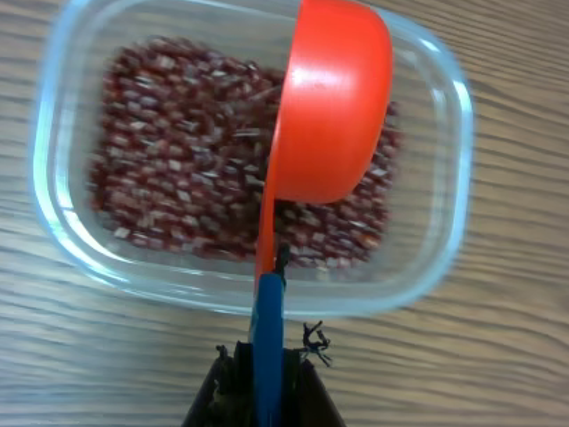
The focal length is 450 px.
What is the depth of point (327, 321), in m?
0.24
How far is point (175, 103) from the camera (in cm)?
19.1
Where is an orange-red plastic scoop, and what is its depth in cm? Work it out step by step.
Position in the image: (338, 79)
Edge pixels: (275, 131), (374, 151)
Size in pixels = sqrt((374 - 275)^2 + (151 - 131)^2) = 101 px
Physical size: about 3.1 cm
Depth = focal length * physical size / size in pixels = 450 * 3.1 / 101 = 13.8 cm
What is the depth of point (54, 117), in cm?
14.5
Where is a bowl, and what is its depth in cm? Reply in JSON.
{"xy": [227, 9], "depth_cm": 16.7}
